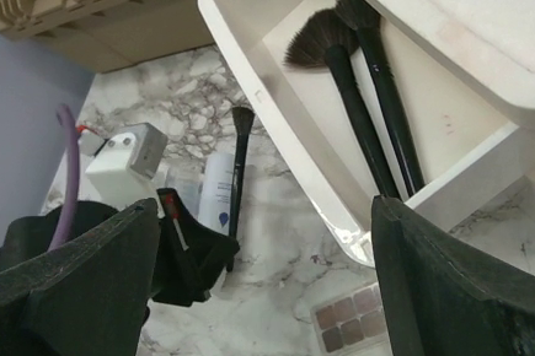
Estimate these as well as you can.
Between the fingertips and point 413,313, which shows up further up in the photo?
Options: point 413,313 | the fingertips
the fingertips
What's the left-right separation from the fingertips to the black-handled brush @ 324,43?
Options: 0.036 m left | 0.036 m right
0.036 m right
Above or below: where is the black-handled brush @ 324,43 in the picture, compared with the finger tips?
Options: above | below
above
